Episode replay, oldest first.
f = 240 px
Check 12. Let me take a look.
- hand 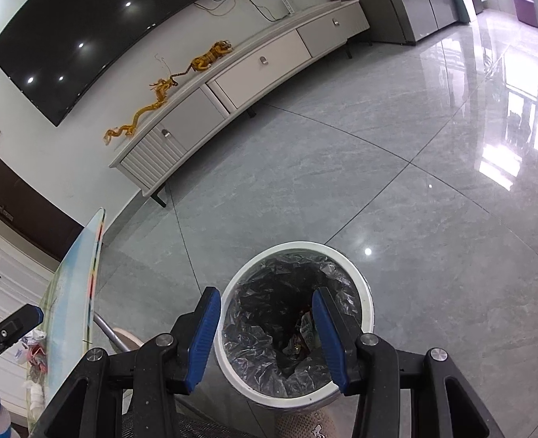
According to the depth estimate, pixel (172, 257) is 98.8 centimetres from the camera.
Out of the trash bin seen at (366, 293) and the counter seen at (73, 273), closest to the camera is the trash bin.
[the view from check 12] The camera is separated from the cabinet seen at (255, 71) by 112.2 centimetres.
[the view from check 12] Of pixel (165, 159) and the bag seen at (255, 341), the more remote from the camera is pixel (165, 159).
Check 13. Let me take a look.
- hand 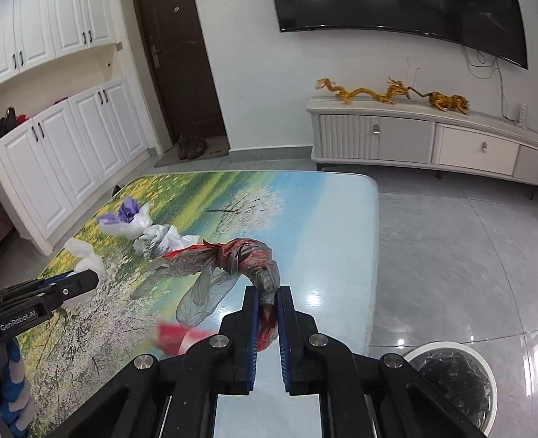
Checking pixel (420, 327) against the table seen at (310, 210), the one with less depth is the table seen at (310, 210).
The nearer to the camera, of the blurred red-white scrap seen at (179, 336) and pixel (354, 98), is the blurred red-white scrap seen at (179, 336).
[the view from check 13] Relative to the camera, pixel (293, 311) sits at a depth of 9.8 centimetres.
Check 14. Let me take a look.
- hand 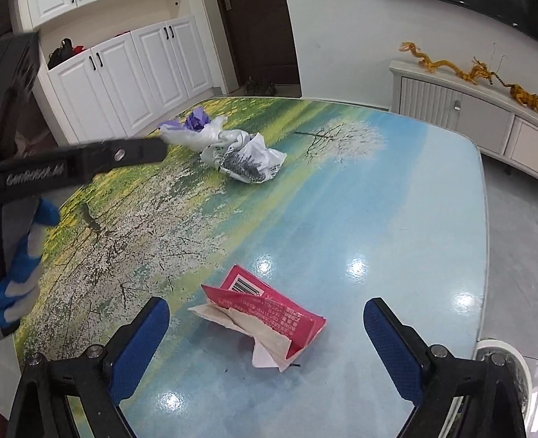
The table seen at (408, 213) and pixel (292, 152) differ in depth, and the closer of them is the table seen at (408, 213).
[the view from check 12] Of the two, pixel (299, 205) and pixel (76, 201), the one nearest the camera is pixel (299, 205).
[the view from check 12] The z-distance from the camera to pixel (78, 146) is 109.8 centimetres.
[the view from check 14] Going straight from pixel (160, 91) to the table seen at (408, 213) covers 212.9 centimetres.
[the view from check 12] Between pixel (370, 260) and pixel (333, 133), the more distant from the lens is pixel (333, 133).
